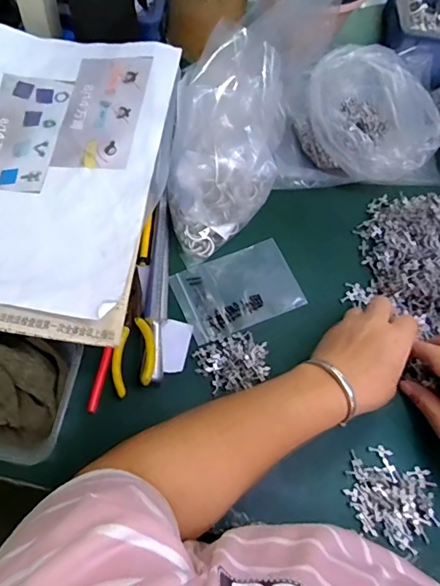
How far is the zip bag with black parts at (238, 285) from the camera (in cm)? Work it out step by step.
Opposite edges: (182, 313), (292, 272)
Real span: about 12.1 cm
Span in the image = sqrt((292 - 182)^2 + (313 - 272)^2) = 117 px
Focal length: about 450 px
Distance = focal length * real span / span in the image = 450 * 12.1 / 117 = 46.5 cm
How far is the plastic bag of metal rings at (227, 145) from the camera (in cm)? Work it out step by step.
Opposite edges: (226, 26), (201, 263)
Real span: about 23.6 cm
Span in the image = sqrt((226 - 201)^2 + (263 - 26)^2) = 238 px
Distance = focal length * real span / span in the image = 450 * 23.6 / 238 = 44.6 cm
